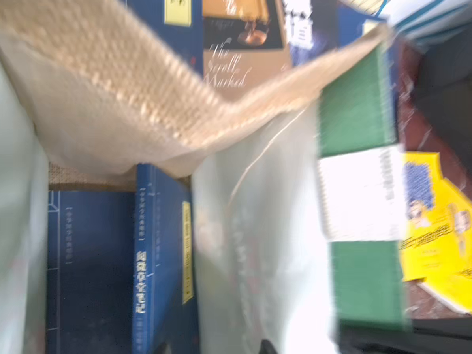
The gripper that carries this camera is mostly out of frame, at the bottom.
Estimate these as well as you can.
The straight-line distance between the gripper tips and the navy book at (90,235) is 201 millimetres.
The straight-line distance between the gripper tips and the blue book at (166,319) is 104 millimetres.
